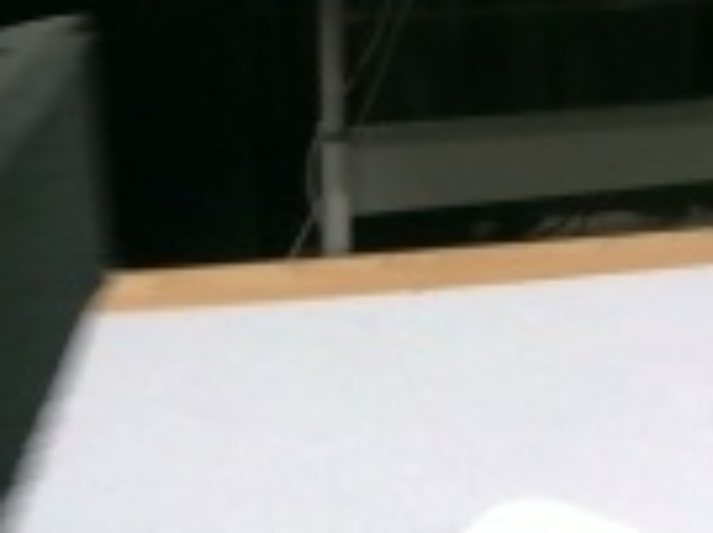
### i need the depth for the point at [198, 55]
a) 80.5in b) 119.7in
a) 80.5in

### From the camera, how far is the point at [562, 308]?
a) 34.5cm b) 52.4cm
b) 52.4cm

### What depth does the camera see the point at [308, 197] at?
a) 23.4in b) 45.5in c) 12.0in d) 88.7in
d) 88.7in

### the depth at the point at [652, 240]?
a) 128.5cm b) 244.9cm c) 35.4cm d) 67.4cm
d) 67.4cm

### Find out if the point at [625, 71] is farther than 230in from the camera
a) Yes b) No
b) No

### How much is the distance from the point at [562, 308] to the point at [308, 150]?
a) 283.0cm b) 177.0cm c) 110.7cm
b) 177.0cm

